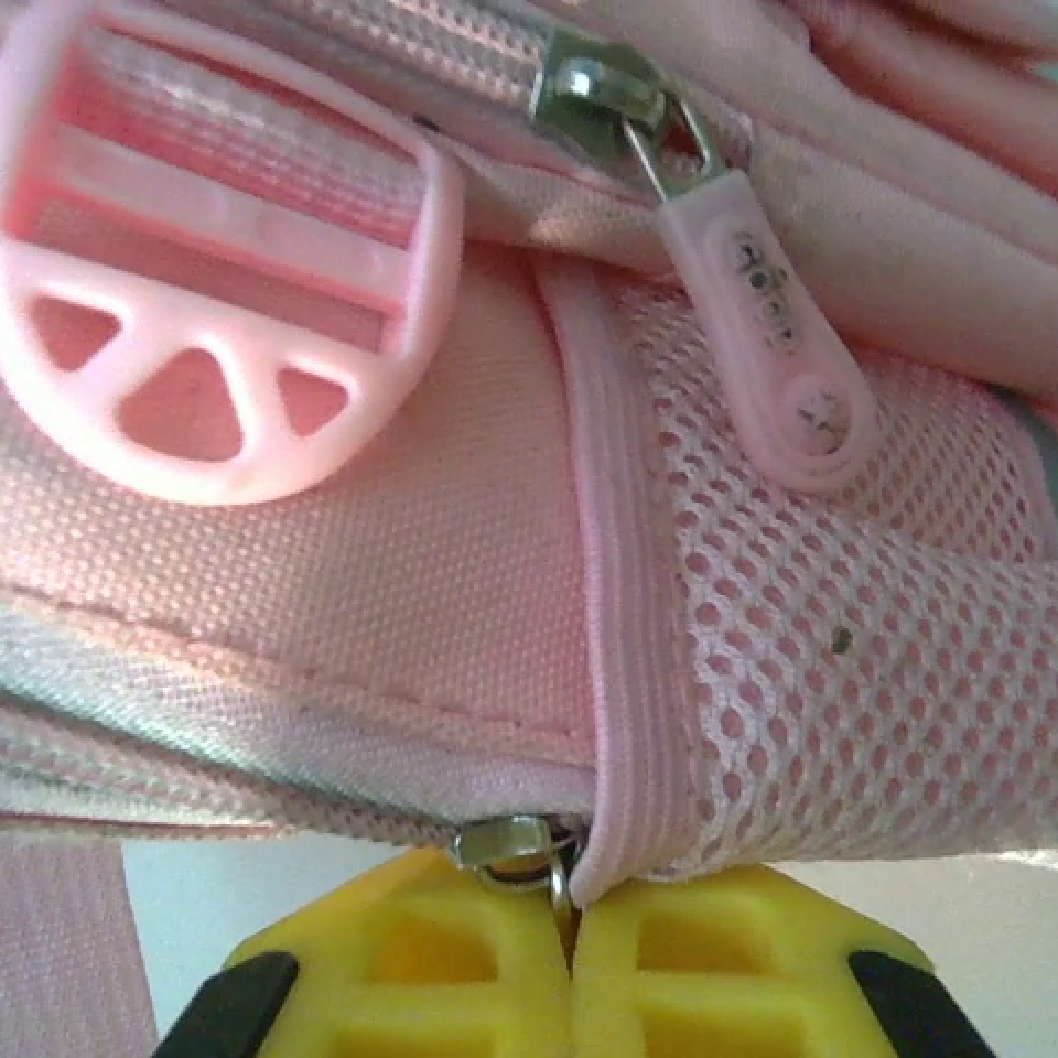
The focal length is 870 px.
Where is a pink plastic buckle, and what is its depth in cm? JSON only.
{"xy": [23, 159], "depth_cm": 6.0}
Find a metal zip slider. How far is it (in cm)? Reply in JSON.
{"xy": [516, 854], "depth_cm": 6.9}
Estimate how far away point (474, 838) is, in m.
0.069
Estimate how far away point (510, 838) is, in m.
0.069
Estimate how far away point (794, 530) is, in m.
0.077
